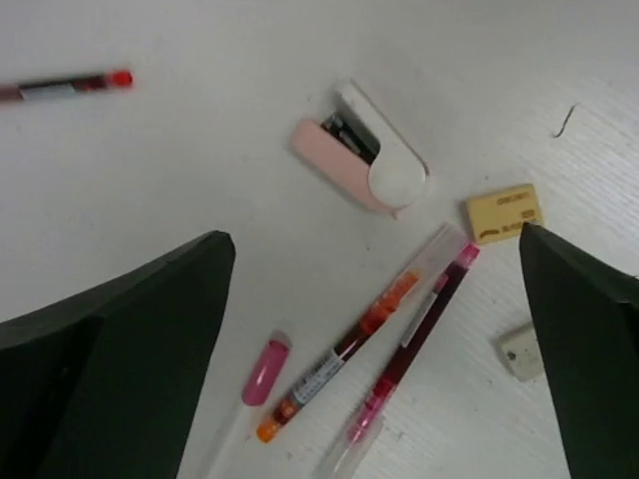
### How far laterally do the gripper fingers have to travel to be aligned with the small yellowish-beige eraser block located at (499, 214), in mm? No need to be exact. Format: JSON Use signs: + is left.
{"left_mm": -54}

### Looking at the image, is the pink cap located at (275, 354) situated on the gripper's left or right? Format: JSON
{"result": "left"}

### how far forward along the approach axis is the small pink-and-beige stapler-like block located at (384, 179) relative to the finger tips
Answer in mm. No need to be exact. Format: JSON
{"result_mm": 64}

### How far forward along the gripper's pointing direction does the small yellowish-beige eraser block located at (499, 214) sit relative to the gripper's fingertips, in mm? No need to be exact. Format: JSON
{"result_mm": 56}

### Given the gripper's current pointing direction, how far ahead of the fingertips is the pink cap located at (275, 354), in mm? No need to be exact. Format: JSON
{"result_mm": 13}

